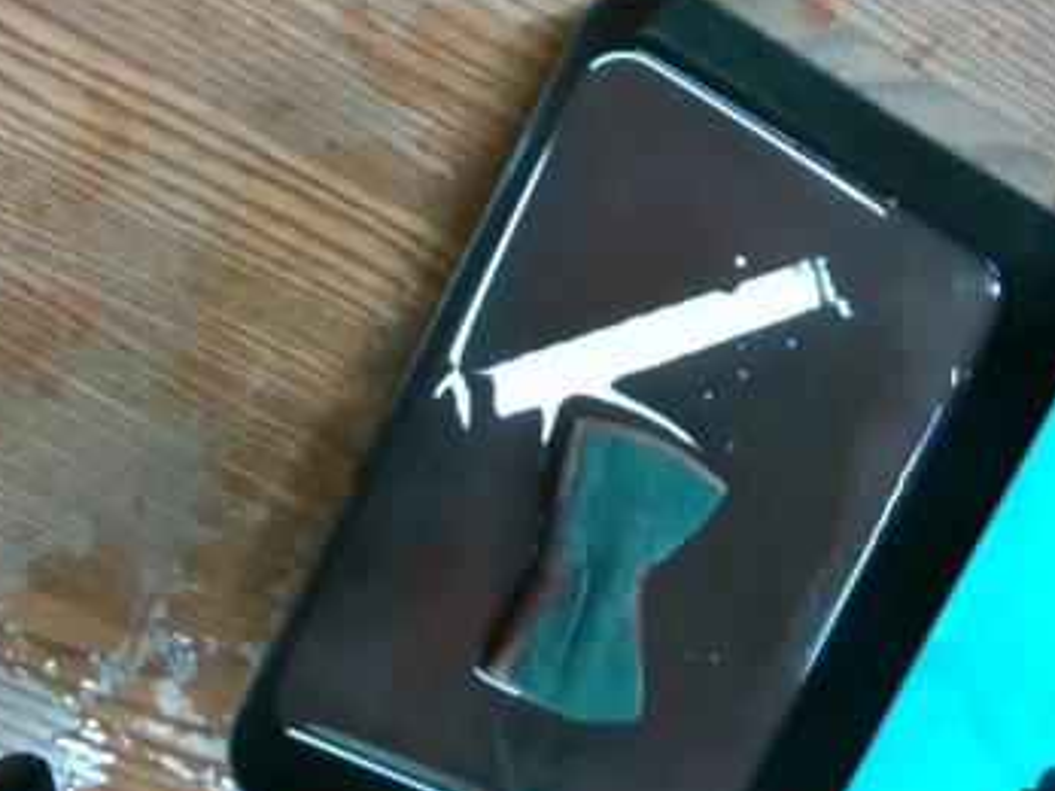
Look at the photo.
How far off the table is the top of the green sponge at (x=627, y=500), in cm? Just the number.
2.9
